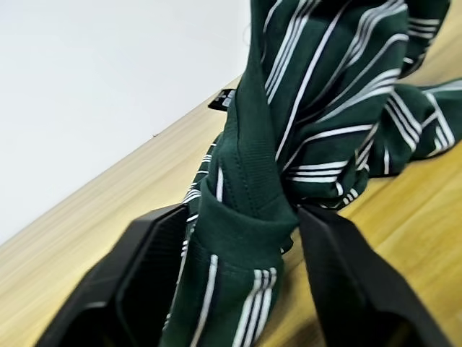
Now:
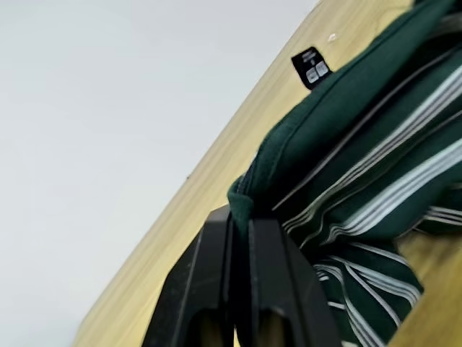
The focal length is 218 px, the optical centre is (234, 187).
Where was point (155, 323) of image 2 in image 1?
on the gripper
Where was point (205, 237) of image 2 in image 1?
on the gripper
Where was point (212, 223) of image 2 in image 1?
on the gripper
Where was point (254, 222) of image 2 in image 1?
on the gripper
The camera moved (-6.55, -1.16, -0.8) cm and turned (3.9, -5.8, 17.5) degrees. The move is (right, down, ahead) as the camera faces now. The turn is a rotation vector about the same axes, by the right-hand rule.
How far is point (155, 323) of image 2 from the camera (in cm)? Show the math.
Match in image 1: it moves with the camera, so can't triangulate
Depth: about 5.3 cm
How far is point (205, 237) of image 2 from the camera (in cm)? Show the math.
Match in image 1: it moves with the camera, so can't triangulate
Depth: about 6.8 cm
